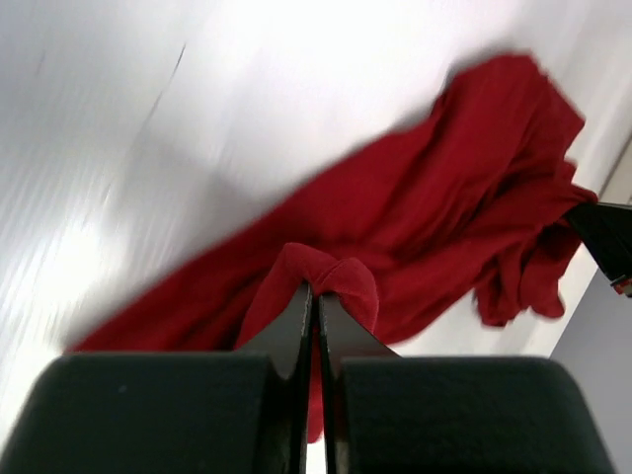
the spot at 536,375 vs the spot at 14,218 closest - the spot at 536,375
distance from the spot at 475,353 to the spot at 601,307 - 42.6 cm
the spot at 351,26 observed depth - 21.6 cm
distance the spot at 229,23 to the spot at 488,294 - 38.0 cm
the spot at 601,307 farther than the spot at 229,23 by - 56.1 cm
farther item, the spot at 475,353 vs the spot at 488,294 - the spot at 475,353
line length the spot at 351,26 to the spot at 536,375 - 22.5 cm
